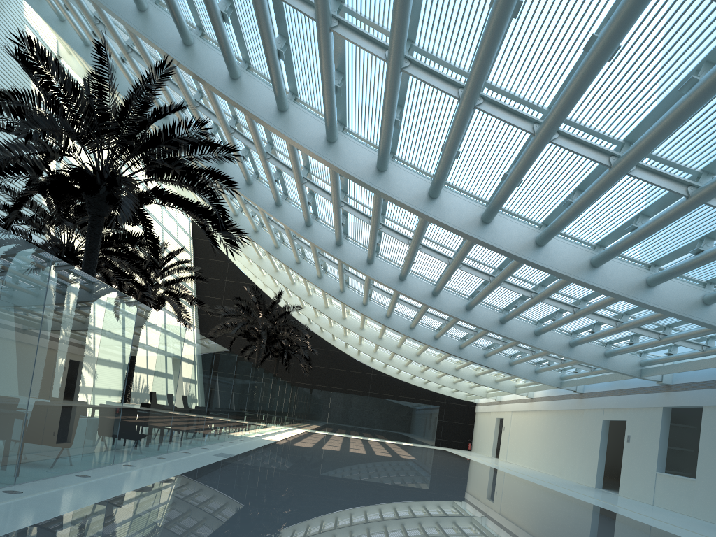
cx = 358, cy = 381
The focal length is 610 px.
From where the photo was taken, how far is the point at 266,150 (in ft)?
43.1

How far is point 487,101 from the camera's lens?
278 inches

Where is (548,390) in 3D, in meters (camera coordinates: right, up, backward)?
(8.11, -0.36, -25.96)

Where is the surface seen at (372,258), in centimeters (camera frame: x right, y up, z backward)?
(36, 314, -1549)

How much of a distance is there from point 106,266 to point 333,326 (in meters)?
18.4

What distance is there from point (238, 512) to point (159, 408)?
16.6 ft

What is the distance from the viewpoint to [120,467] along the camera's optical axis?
31.3ft

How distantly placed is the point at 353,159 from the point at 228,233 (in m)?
2.44

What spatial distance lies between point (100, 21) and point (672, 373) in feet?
49.7

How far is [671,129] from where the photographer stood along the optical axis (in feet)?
19.3

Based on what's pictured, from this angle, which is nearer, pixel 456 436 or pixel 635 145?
pixel 635 145

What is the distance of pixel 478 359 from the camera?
22.1 metres

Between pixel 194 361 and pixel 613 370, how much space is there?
10606 mm

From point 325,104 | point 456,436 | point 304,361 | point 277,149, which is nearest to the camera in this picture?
point 325,104

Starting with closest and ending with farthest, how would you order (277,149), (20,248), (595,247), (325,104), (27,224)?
(20,248) < (325,104) < (595,247) < (277,149) < (27,224)

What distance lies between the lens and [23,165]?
9939 millimetres

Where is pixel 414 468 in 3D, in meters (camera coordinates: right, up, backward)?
(1.72, -2.63, -18.60)

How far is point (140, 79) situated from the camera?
1433cm

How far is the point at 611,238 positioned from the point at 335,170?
180 inches

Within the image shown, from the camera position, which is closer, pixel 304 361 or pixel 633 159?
pixel 633 159

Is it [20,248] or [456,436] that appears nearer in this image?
[20,248]

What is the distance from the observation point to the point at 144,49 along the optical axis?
39.9ft

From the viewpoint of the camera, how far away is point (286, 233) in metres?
18.8
